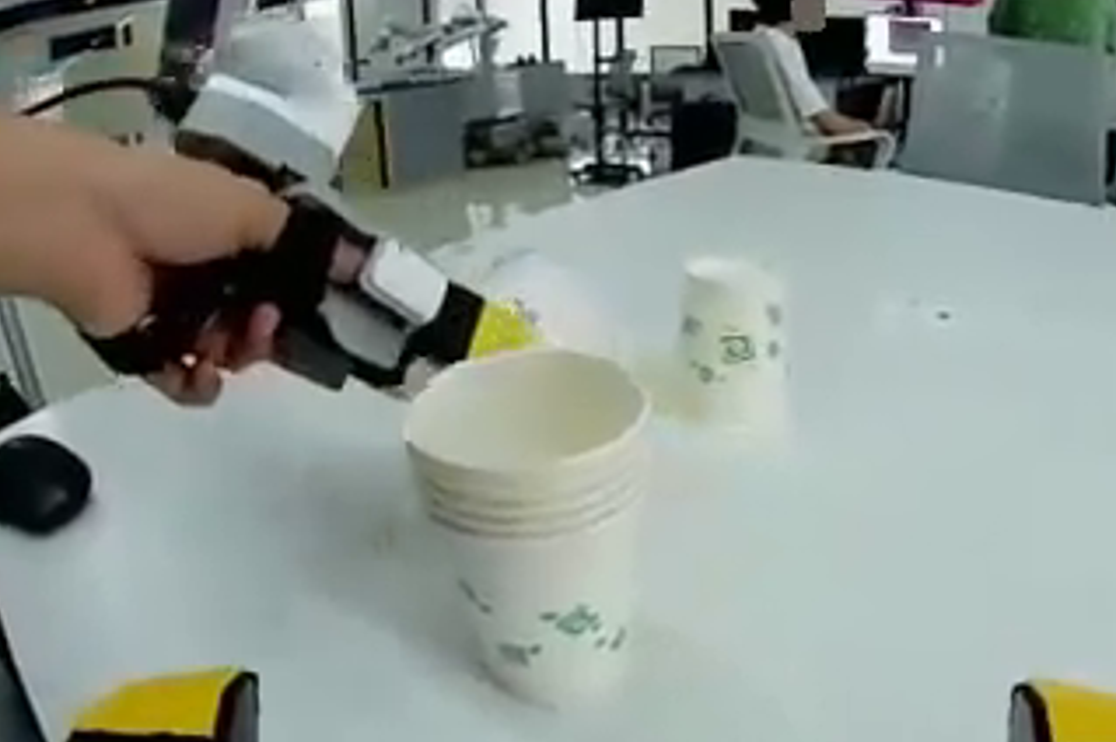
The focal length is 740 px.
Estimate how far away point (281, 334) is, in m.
0.260
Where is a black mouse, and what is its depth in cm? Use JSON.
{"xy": [36, 484], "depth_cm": 31.8}
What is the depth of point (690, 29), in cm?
518.3
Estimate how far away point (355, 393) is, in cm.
46.6
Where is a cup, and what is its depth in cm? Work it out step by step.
Pixel: (736, 306)
Edges: (680, 344), (785, 344)
Size in the image = 785 - 680 = 105 px
True size ≈ 5.7 cm
Distance from the camera = focal length × true size / size in the image = 740 × 5.7 / 105 = 40.2 cm
